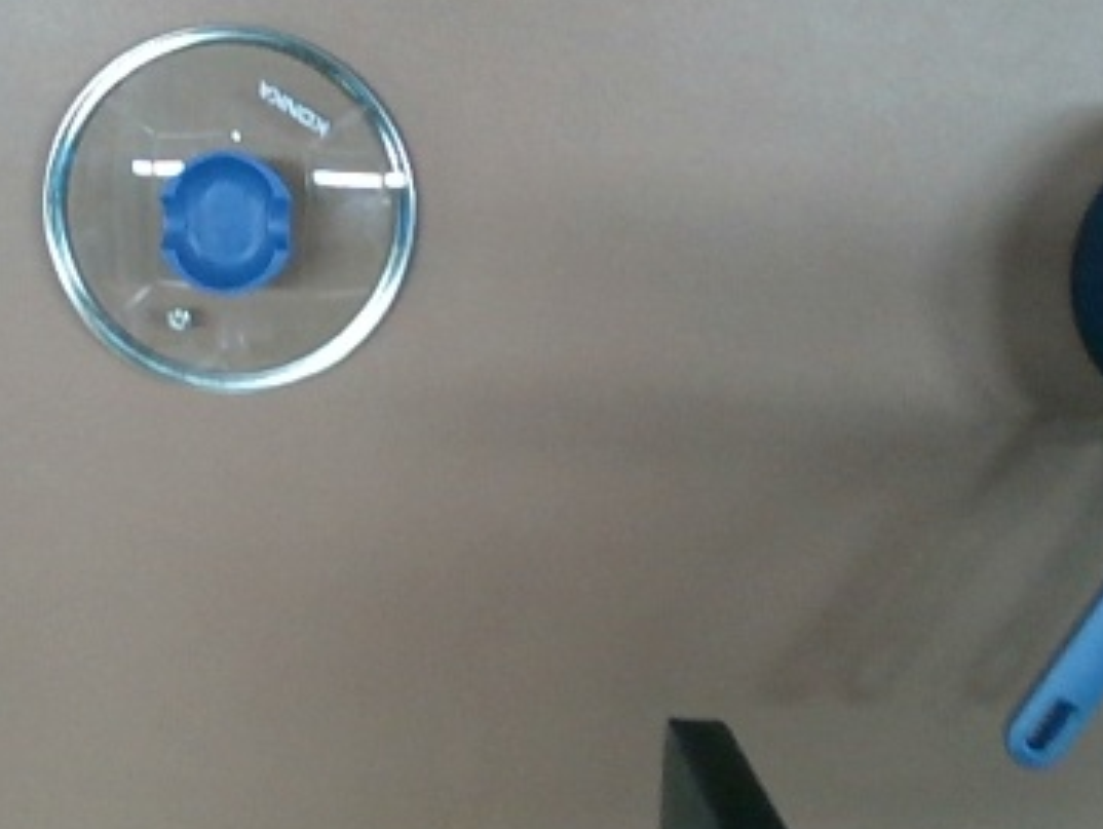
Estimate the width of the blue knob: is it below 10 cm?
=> yes
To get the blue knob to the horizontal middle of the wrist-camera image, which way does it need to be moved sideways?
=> right
